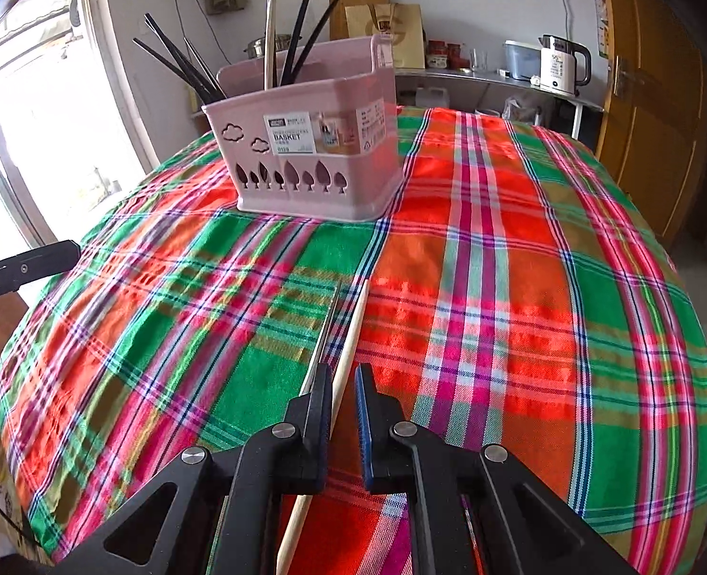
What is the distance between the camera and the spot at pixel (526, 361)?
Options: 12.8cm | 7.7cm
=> 12.8cm
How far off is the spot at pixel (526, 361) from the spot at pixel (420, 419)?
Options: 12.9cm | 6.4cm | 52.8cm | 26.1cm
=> 6.4cm
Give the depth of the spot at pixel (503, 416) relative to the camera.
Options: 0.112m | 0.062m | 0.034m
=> 0.112m
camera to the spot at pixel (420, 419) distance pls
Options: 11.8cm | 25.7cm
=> 11.8cm
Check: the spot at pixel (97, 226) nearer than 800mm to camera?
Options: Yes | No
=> Yes
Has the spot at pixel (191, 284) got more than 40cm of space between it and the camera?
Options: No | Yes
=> No
